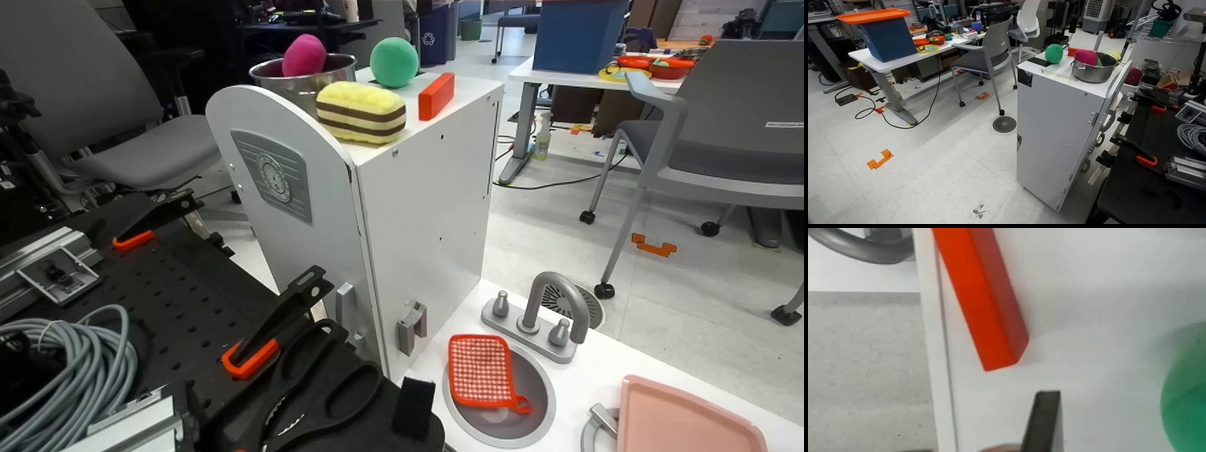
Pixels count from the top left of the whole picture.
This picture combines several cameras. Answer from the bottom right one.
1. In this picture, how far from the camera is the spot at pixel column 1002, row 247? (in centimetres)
Its depth is about 23 cm.
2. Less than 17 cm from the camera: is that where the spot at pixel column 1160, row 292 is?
no
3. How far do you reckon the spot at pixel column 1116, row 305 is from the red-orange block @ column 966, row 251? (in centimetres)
7 cm or so.
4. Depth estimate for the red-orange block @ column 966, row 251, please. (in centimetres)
Depth: 21 cm.
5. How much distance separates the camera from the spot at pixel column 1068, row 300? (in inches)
It's about 9 in away.
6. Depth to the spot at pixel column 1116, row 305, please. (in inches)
Looks like 9 in.
